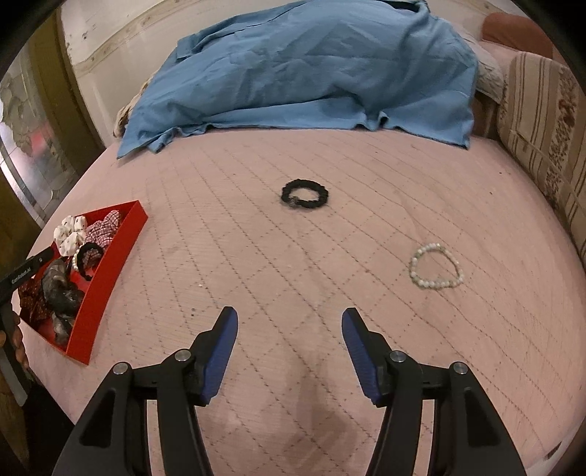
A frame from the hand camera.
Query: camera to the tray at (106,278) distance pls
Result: approx. 8.2 inches
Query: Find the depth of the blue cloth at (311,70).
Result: approx. 14.3 inches
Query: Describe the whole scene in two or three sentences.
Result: A wide, pale pinkish surface that looks like a bed has a rumpled blue cloth across its far side, with cushions or pillows at the right. A red box holding several bunched fabric items sits at the left, while a black band and a pale beaded-looking band lie out in the open. Black gripper fingers reach in from the bottom of the view.
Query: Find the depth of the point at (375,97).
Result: approx. 15.3 inches
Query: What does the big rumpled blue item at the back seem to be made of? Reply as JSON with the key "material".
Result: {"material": "fabric"}
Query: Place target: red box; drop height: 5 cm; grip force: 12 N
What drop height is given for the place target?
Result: 5 cm
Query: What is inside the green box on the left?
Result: The box on the left is red, not green, and it holds several bunched fabric items.
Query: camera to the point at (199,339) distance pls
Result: approx. 3.4 inches
